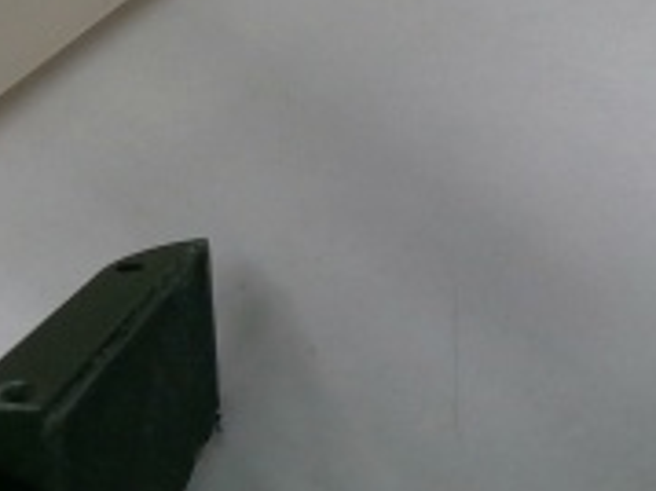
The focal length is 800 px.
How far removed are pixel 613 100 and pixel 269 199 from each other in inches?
2.25

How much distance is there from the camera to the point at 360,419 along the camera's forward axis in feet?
0.35

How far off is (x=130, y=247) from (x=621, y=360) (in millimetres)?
72

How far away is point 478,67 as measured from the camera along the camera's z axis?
5.08 inches

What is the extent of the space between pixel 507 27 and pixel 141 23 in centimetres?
6.3

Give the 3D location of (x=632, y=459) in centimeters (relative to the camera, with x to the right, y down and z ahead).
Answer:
(4.0, 2.8, 9.9)

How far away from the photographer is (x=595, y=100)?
0.406 feet

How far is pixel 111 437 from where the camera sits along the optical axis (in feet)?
0.24

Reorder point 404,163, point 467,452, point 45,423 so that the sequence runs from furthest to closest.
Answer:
point 404,163 → point 467,452 → point 45,423

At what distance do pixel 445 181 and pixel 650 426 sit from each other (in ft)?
0.15

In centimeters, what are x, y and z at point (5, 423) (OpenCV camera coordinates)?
(-2.4, 1.3, 6.4)

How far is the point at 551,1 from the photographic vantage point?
13.3 cm

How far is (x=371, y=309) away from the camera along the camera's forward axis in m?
0.11

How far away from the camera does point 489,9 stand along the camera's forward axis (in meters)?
0.13

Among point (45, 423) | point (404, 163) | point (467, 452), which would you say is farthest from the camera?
point (404, 163)

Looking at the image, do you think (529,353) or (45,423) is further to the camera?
(529,353)

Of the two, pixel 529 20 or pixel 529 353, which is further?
pixel 529 20

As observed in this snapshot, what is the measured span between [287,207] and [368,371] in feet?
0.09

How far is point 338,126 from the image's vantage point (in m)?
0.13

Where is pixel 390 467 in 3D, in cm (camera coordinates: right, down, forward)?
(0.8, 2.9, 10.3)

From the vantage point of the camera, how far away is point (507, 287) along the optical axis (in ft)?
0.37

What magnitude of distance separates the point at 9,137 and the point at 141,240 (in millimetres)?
30

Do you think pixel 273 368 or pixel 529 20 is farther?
pixel 529 20
